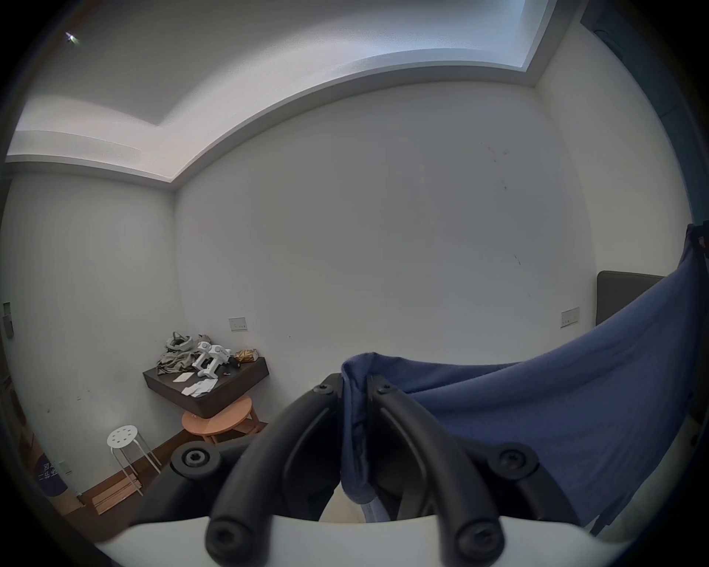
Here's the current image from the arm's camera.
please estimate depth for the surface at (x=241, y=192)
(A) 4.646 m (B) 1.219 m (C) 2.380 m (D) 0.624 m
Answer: B
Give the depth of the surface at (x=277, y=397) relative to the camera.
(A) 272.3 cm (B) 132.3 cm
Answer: B
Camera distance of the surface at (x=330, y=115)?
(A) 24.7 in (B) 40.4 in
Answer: B
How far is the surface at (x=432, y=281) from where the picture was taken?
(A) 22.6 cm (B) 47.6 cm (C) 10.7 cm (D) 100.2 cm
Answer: D
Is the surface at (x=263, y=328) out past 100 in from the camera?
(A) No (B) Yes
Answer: A
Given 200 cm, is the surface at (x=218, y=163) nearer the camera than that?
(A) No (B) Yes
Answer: B
